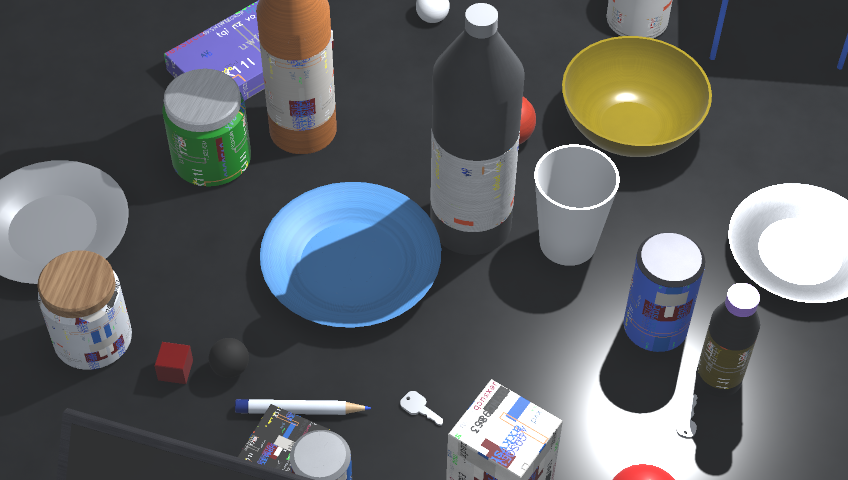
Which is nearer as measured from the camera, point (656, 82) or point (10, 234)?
point (10, 234)

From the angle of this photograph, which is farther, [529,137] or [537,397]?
[529,137]

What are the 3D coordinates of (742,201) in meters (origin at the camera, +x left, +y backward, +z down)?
(-0.342, -1.635, -0.041)

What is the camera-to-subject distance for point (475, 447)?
4.155 feet

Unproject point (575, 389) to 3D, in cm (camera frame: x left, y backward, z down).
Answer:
(-15.1, -151.5, 14.9)

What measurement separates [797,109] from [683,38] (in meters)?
0.164

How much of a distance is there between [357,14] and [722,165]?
0.474 m

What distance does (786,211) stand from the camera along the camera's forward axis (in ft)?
5.394

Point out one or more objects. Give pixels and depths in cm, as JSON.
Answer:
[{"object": "plate", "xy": [793, 241], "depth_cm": 162.4}, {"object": "bowl", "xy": [636, 95], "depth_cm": 174.7}]

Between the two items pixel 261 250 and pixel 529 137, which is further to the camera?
pixel 529 137

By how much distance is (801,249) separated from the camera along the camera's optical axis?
1.618 m

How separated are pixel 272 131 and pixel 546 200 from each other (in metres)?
0.348

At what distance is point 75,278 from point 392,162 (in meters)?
0.397

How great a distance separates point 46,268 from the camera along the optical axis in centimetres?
147.0

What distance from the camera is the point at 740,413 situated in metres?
1.500

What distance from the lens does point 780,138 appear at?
1.717 m

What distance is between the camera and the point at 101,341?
4.881 feet

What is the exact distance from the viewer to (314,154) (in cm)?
169.8
